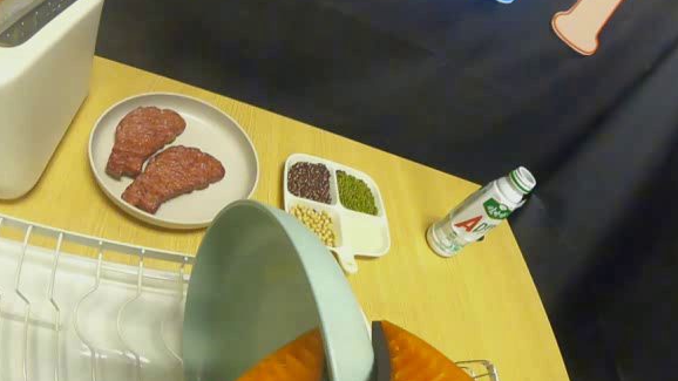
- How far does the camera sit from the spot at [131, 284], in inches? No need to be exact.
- Approximately 12 inches.
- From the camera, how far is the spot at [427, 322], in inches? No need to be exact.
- Approximately 19 inches.
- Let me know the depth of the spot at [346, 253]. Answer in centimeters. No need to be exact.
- Approximately 48 centimeters.
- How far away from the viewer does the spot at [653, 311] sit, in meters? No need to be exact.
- Approximately 0.67 meters.
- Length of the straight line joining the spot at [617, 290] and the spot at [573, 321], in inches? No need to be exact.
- Approximately 7 inches.
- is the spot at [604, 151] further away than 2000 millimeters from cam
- No.
